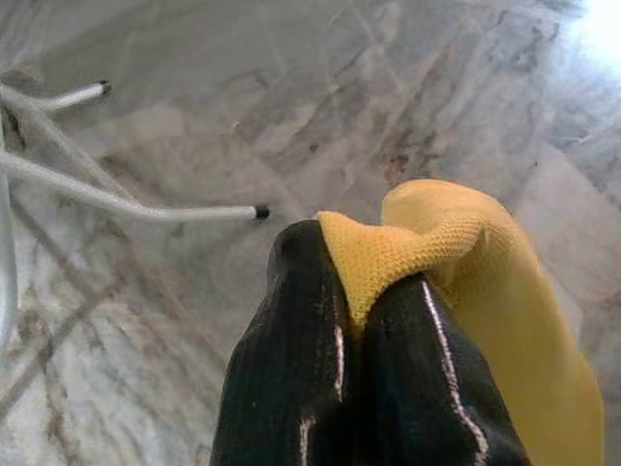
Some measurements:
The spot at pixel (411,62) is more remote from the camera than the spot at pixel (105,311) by 30.8 cm.
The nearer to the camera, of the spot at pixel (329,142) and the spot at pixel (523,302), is the spot at pixel (523,302).
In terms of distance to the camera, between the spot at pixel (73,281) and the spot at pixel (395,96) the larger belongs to the spot at pixel (395,96).
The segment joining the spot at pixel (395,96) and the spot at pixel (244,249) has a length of 50.8 cm.
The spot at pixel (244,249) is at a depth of 92.4 cm.
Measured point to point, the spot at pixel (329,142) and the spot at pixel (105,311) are 55.1 cm apart.
